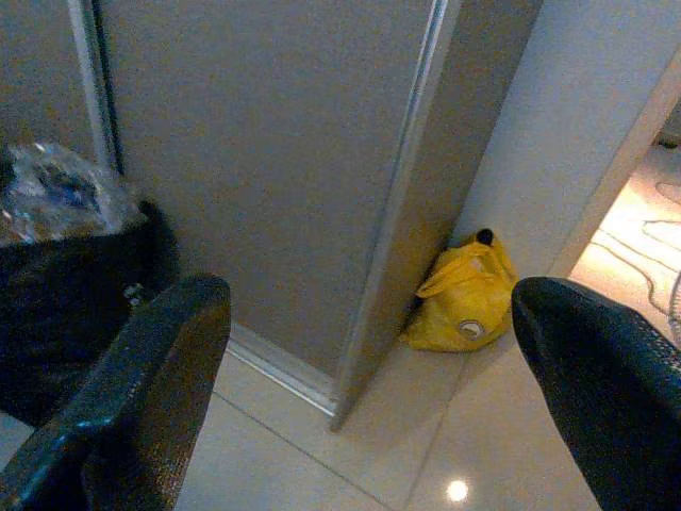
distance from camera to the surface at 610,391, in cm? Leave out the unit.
7.0
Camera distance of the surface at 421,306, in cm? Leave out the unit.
108.3
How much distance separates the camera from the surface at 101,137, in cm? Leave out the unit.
83.9
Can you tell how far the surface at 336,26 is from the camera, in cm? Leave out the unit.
51.6
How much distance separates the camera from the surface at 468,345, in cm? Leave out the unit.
104.8
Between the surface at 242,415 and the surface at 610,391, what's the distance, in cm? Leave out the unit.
89.5
